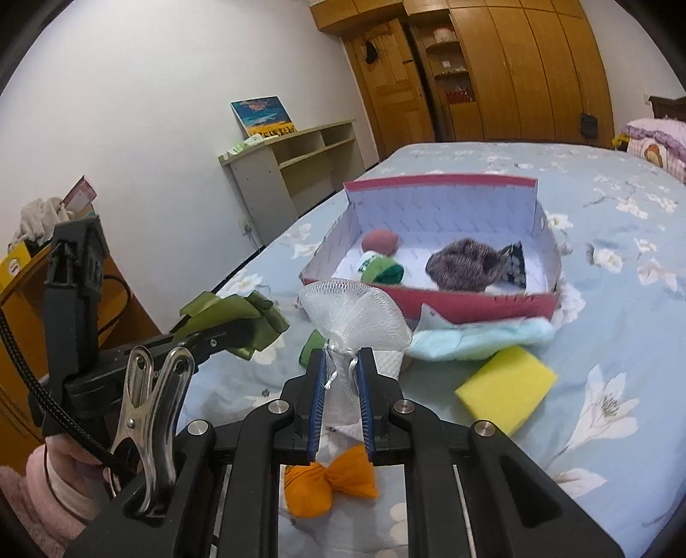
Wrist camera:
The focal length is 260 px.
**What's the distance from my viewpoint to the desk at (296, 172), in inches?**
74.7 inches

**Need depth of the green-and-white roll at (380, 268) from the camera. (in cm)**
29.1 centimeters

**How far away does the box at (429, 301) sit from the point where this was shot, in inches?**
9.0 inches

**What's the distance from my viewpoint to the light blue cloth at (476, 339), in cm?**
17.4 centimeters

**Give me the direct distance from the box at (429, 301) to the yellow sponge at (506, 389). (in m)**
0.106 meters

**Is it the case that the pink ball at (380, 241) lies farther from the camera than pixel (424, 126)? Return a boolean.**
false

